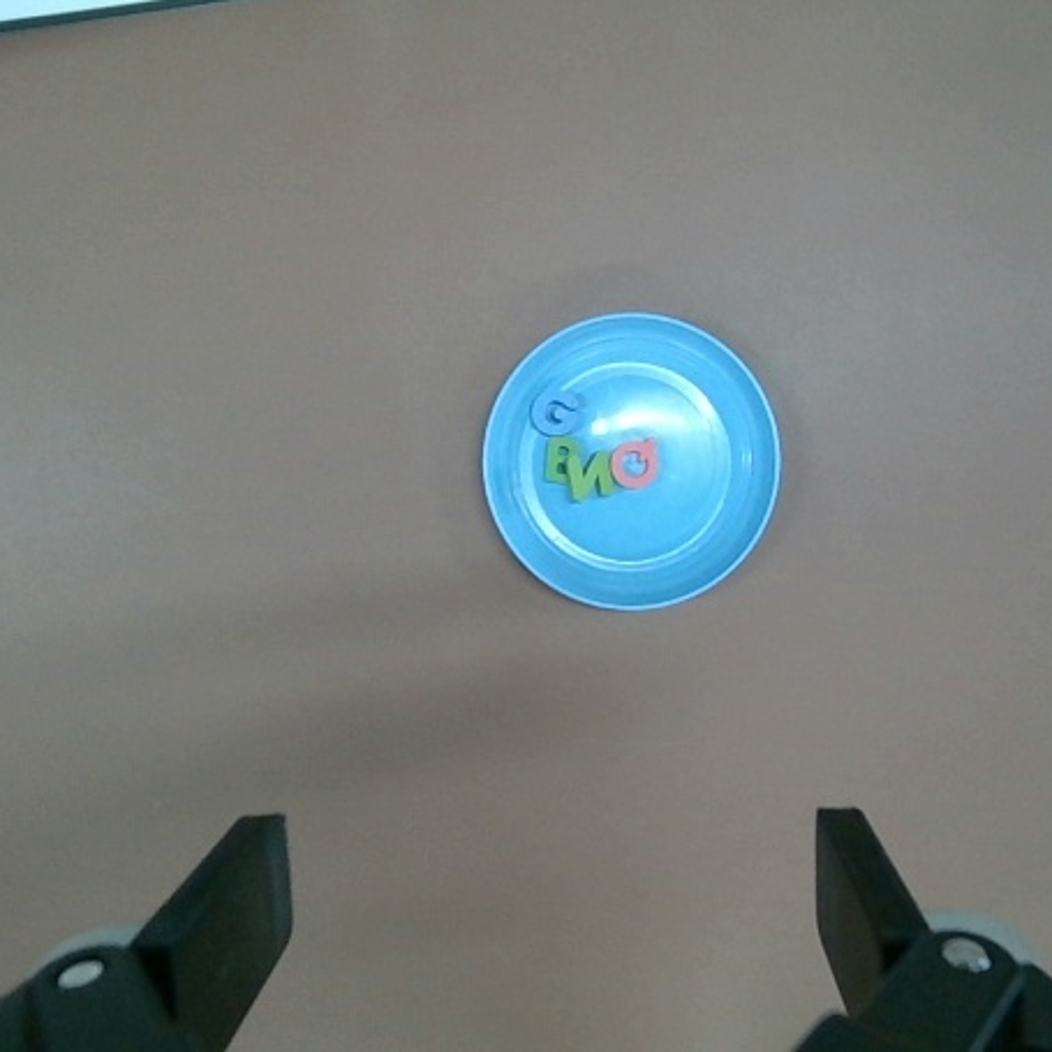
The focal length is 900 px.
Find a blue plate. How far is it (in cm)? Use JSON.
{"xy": [630, 445], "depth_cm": 61.4}
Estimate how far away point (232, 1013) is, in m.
0.13
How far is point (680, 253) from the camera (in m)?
0.61
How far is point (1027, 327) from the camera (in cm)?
61.6
